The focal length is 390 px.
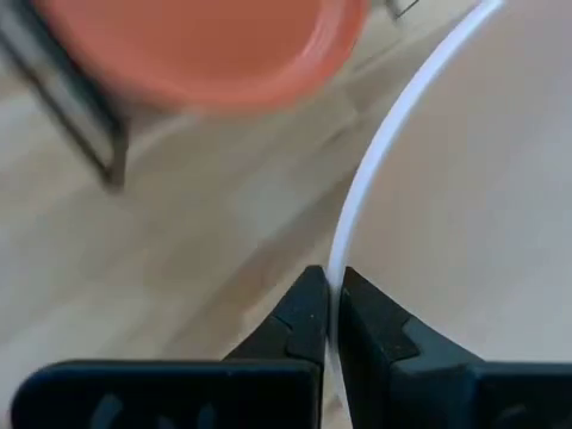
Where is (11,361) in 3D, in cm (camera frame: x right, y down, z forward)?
(-21.6, 11.6, 30.7)

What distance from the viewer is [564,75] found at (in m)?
0.110

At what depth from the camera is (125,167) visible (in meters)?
0.355

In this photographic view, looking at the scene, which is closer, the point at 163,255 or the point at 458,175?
the point at 458,175

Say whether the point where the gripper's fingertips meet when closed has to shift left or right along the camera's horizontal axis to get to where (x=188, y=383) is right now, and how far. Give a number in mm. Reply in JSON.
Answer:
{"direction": "left", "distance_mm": 22}

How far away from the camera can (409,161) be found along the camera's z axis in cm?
10.5

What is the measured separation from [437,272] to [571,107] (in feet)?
0.213

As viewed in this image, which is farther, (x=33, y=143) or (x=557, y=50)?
(x=33, y=143)

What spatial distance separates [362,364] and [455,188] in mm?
67

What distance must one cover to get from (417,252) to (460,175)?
0.087ft

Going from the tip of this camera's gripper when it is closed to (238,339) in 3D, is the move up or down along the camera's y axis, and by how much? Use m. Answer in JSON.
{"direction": "down", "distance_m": 0.102}

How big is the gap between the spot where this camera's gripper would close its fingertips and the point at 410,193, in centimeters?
3.4

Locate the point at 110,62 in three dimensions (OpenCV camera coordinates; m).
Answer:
(-0.088, -0.076, 0.196)

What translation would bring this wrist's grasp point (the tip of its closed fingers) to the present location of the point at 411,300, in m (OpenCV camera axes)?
(0.027, 0.008, 0.014)

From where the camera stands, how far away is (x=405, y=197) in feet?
0.360

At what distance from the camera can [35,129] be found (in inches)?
13.02

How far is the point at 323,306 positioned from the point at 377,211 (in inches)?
1.55

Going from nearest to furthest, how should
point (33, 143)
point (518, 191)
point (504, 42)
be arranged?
point (504, 42) → point (518, 191) → point (33, 143)

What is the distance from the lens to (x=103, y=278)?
338 mm

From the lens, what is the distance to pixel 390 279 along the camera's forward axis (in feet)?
0.385

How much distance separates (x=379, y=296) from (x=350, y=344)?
0.040ft

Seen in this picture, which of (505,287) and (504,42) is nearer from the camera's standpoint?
(504,42)

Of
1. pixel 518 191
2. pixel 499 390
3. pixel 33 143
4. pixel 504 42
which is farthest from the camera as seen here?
pixel 33 143

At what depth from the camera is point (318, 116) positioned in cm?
43.7

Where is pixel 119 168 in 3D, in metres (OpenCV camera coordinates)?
(-0.150, -0.041, 0.353)

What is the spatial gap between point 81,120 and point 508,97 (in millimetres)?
343

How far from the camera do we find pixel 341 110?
450mm
